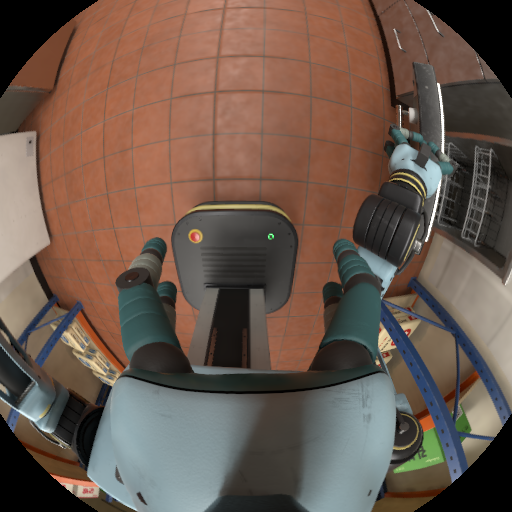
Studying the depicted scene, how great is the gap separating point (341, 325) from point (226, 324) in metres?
0.488

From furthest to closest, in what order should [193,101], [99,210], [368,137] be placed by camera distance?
1. [99,210]
2. [368,137]
3. [193,101]

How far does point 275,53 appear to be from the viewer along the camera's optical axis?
0.421m

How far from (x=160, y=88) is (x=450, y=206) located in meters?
1.684

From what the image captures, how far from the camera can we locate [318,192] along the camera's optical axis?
0.740m

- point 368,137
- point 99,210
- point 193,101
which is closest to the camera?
point 193,101

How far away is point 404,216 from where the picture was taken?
13.1 centimetres

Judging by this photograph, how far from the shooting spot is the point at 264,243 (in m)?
0.583

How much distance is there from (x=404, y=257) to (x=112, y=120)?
1.142m

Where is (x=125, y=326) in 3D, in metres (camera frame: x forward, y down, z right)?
(0.045, 0.023, -0.042)

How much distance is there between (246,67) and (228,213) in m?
0.666

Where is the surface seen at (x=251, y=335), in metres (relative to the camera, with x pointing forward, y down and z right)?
(0.460, 0.216, -0.012)

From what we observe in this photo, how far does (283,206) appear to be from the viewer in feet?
2.525

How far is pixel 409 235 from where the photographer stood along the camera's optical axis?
0.125 meters

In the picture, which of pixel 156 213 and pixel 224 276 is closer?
pixel 224 276

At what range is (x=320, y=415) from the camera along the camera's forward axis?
0.073 ft

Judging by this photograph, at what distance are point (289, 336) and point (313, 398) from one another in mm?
1311

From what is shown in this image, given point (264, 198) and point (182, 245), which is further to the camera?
point (264, 198)

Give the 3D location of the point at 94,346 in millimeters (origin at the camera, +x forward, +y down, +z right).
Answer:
(1196, 957, -1708)

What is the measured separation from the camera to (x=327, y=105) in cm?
54.7

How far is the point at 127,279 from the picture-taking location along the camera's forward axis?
0.065 meters

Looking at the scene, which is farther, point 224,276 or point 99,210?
point 99,210

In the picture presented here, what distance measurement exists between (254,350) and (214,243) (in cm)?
34.9
